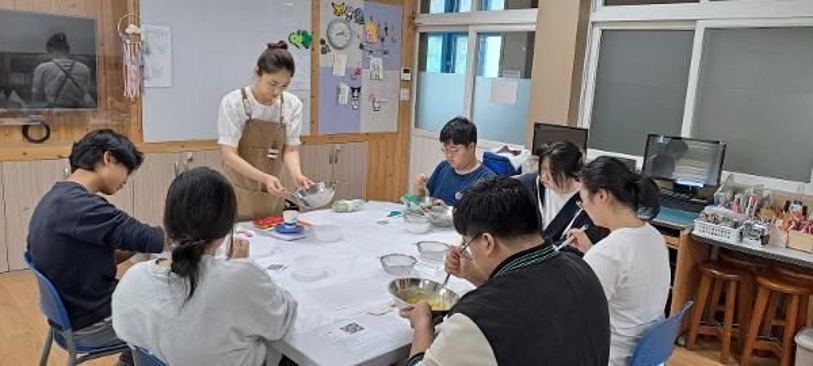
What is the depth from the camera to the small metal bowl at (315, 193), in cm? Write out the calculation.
Edges: (291, 200), (335, 187)
Physical size parallel to the image plane: about 20.9 cm
Size in pixels = sqrt((335 - 291)^2 + (200 - 187)^2) = 46 px
Focal length: about 570 px
Depth = focal length * physical size / size in pixels = 570 * 20.9 / 46 = 259.0 cm
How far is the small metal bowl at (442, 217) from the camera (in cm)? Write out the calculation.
Edges: (441, 205), (441, 228)
Physical size parallel to the image plane: about 11.0 cm
Size in pixels = 228 - 205 = 23 px
Depth = focal length * physical size / size in pixels = 570 * 11.0 / 23 = 272.6 cm
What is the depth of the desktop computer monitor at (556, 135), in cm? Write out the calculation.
Edges: (532, 137), (587, 143)
Physical size parallel to the image plane: about 39.1 cm
Size in pixels = sqrt((587 - 532)^2 + (143 - 137)^2) = 55 px
Depth = focal length * physical size / size in pixels = 570 * 39.1 / 55 = 405.2 cm
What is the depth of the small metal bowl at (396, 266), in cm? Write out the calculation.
Edges: (379, 261), (417, 261)
Physical size parallel to the image plane: about 13.7 cm
Size in pixels = 417 - 379 = 38 px
Depth = focal length * physical size / size in pixels = 570 * 13.7 / 38 = 205.5 cm
